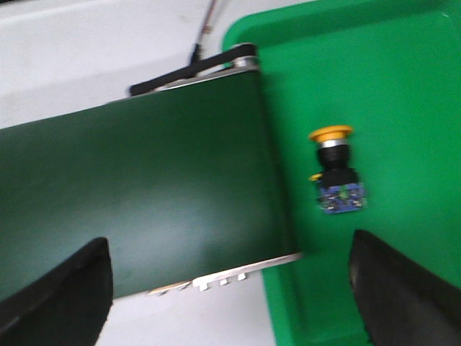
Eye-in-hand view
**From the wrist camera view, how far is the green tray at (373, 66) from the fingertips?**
31.4 cm

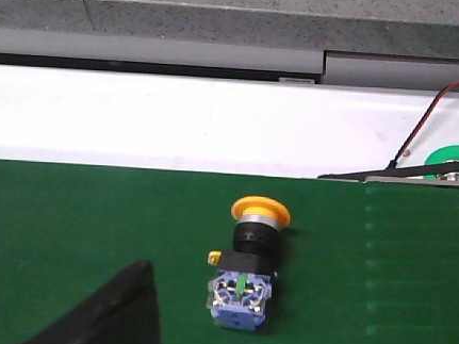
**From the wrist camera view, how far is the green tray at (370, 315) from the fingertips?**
21.3 cm

